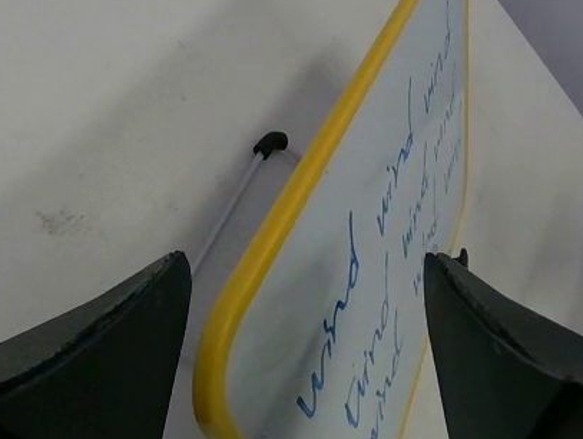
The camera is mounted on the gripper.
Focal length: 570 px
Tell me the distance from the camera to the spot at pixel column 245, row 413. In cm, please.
About 13.0 cm.
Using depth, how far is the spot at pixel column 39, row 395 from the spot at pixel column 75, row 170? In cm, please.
About 21.9 cm.
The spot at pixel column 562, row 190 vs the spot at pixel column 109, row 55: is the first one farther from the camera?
Yes.
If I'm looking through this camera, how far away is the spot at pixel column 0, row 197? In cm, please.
About 25.3 cm.
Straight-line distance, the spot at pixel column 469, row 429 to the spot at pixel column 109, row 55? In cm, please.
About 27.9 cm.
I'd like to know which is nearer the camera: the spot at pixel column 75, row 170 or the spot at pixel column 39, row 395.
The spot at pixel column 39, row 395.
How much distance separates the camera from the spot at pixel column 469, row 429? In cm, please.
About 10.5 cm.
